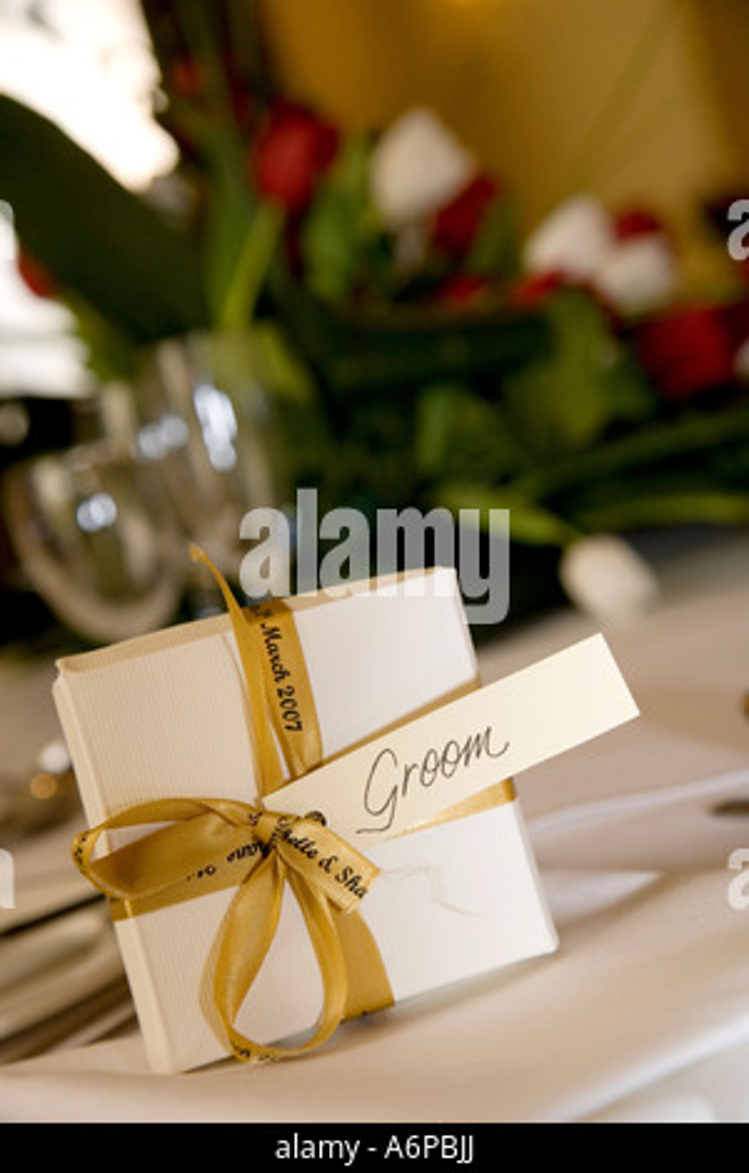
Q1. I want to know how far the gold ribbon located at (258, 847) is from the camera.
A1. 14.6 inches.

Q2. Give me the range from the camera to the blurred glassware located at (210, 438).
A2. 26.1 inches.

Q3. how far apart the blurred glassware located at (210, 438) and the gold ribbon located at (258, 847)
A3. 12.1 inches.

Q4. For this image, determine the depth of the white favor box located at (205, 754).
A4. 14.5 inches.

